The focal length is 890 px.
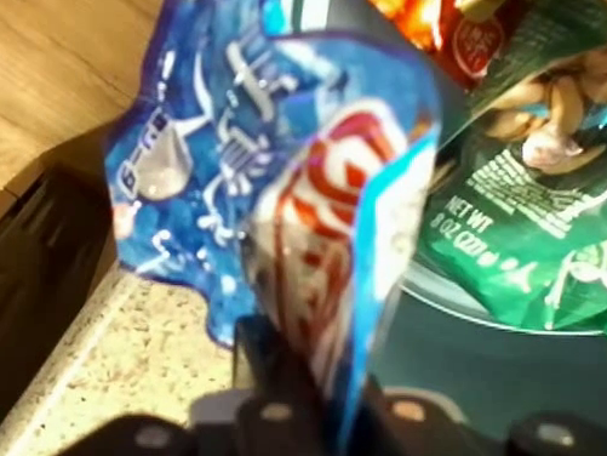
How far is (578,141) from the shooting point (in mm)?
312

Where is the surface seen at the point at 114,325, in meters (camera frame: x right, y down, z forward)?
(-0.088, 0.045, 0.406)

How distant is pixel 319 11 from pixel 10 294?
1.566ft

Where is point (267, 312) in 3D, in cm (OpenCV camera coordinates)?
(-0.6, 1.5, 15.4)

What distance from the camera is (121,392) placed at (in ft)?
1.355

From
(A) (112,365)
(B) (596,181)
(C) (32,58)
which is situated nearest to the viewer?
(B) (596,181)

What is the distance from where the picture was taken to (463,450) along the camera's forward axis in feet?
0.406

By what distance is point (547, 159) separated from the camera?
30.8 centimetres

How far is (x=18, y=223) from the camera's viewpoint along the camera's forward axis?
35.30 inches

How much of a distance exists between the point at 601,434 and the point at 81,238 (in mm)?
916

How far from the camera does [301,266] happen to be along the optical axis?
143 mm

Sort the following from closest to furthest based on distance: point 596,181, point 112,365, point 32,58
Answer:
1. point 596,181
2. point 112,365
3. point 32,58

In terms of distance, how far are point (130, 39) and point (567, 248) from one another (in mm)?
1001

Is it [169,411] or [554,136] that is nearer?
[554,136]

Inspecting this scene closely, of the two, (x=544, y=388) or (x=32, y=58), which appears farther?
(x=32, y=58)

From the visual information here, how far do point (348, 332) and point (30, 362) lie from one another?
1.789ft

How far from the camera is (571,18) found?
0.327 metres

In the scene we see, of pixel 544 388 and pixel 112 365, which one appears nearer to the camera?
pixel 544 388

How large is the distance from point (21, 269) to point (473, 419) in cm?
57.8

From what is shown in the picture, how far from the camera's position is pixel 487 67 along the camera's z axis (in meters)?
0.344

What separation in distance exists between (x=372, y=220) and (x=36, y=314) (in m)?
0.640

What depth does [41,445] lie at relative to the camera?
41.5 cm

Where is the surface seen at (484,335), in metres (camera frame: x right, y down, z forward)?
(0.065, 0.040, 0.345)
